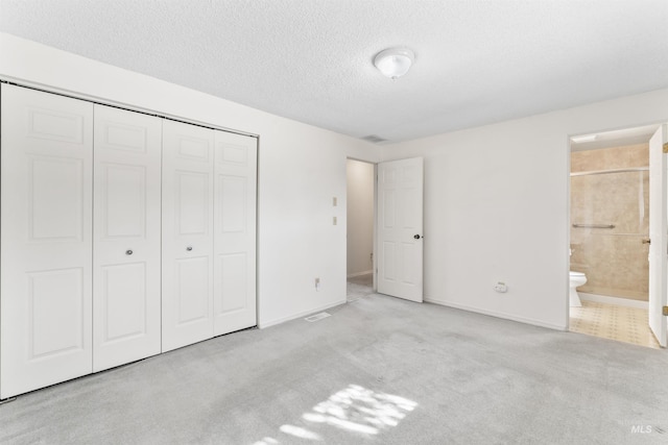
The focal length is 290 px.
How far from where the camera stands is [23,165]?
1.96m

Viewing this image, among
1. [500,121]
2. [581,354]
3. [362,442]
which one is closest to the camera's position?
[362,442]

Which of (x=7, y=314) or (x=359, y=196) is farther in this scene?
(x=359, y=196)

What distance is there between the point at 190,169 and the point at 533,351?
3.59 meters

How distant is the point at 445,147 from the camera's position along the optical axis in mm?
4125

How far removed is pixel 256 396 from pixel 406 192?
10.9 ft

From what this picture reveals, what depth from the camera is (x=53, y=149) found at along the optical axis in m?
2.07

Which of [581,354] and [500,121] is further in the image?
[500,121]

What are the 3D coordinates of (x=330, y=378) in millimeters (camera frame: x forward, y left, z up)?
(2225, 28, -1188)

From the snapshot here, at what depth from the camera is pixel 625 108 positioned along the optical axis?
2854 millimetres

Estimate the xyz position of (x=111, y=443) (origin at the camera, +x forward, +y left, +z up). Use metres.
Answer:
(1.58, 1.20, -1.19)

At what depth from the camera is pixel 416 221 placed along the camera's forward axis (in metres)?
4.28

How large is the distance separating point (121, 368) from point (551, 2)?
3802mm

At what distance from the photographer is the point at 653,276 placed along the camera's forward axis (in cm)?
304

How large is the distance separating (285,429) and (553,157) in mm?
3667

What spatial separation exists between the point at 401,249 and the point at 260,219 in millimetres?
2254

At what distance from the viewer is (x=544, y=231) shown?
3.31 m

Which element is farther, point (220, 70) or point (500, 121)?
point (500, 121)

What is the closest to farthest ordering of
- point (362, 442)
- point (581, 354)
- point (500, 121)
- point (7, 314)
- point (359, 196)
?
point (362, 442) < point (7, 314) < point (581, 354) < point (500, 121) < point (359, 196)

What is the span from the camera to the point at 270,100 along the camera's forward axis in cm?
296

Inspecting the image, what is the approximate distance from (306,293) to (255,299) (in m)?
0.71

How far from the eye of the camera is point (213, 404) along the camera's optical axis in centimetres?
191

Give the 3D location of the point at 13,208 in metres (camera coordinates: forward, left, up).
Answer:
(1.92, 2.11, 0.09)
